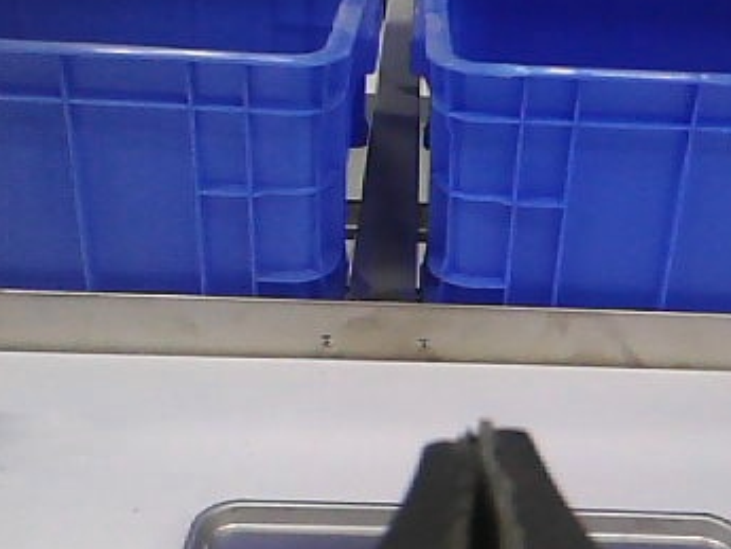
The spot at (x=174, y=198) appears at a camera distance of 59 cm.
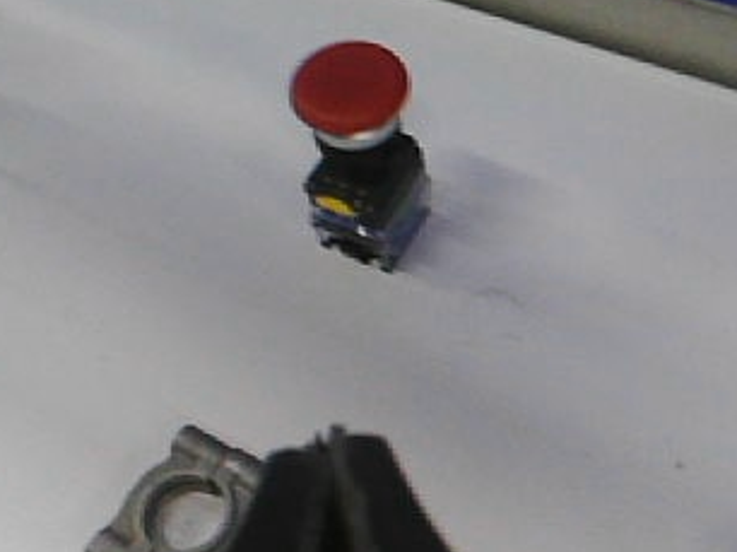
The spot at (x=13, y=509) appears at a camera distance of 38 cm.
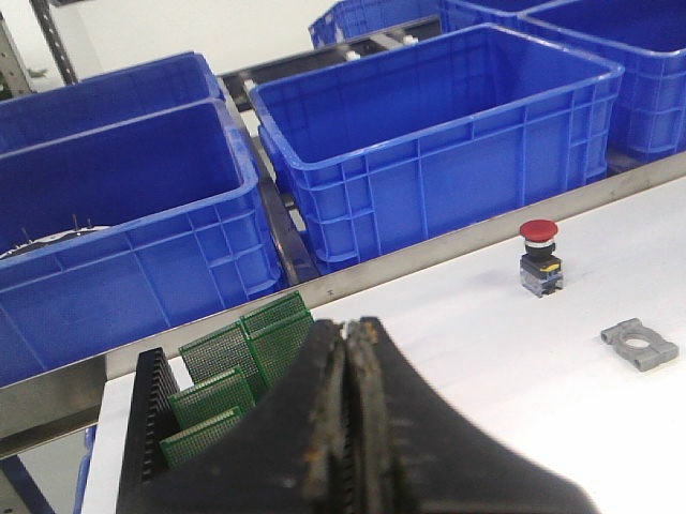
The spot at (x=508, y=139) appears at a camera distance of 64 cm.
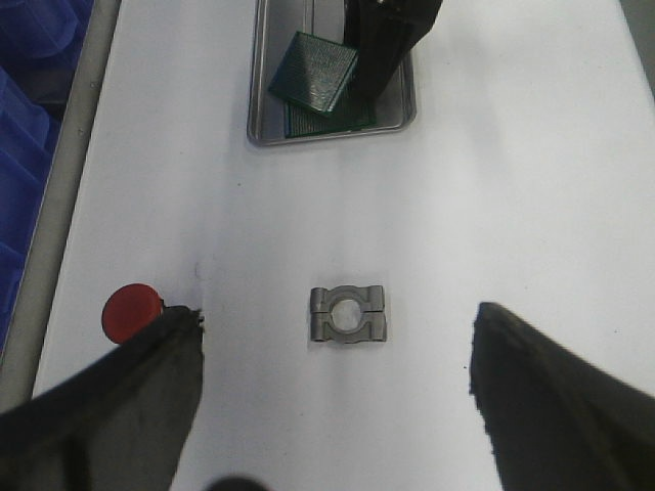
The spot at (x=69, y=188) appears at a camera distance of 45 cm.
